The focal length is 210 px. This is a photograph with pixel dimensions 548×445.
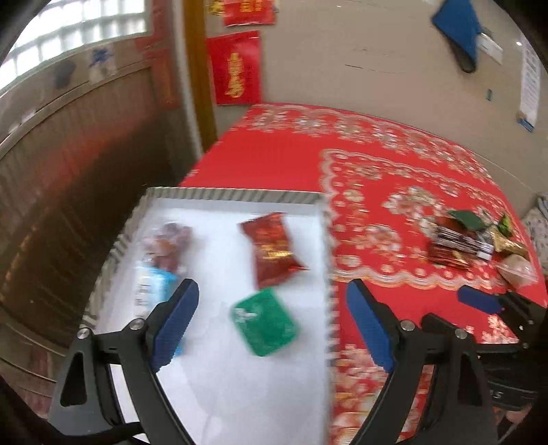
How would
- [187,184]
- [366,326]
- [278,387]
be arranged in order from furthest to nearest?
[187,184]
[278,387]
[366,326]

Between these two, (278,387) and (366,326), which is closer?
(366,326)

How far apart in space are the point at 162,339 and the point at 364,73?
0.729 m

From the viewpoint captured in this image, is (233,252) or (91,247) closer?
(233,252)

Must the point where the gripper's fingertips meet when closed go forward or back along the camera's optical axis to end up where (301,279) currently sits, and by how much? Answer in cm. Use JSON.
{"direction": "forward", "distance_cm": 7.3}

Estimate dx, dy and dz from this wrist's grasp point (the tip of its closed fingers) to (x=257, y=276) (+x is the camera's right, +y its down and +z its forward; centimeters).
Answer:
(-1.3, 1.3, 6.4)

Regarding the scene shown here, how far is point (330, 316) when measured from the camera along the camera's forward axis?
5.92 inches

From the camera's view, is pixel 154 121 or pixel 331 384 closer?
pixel 331 384

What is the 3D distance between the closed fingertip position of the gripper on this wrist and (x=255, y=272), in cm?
6.8

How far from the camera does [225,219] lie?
0.254m

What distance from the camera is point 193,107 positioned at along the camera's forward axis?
1.845 feet

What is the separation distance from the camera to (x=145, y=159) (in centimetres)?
46.0

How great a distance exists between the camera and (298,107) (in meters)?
0.566

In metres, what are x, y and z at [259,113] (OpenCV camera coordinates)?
(-0.033, -0.310, 0.523)

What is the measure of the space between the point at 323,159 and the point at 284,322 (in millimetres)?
294

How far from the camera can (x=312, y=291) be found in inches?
7.66

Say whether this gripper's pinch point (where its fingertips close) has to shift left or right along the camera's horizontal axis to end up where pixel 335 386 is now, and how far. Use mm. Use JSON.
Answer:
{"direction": "right", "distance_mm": 55}

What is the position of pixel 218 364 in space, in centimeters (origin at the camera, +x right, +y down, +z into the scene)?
(-4.5, 11.8, 14.7)

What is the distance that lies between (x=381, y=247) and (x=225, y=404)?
0.767 feet

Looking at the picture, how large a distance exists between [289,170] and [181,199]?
174 millimetres

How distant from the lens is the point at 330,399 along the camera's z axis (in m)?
0.107

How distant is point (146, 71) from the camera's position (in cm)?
34.8

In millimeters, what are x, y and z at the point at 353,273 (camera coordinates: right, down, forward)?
(88, 51, 208)

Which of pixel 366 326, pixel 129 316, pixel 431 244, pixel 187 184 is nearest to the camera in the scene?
pixel 366 326

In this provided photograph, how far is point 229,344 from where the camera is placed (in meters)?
0.159

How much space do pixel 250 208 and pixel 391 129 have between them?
1.696 feet

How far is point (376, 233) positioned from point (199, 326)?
0.228 meters
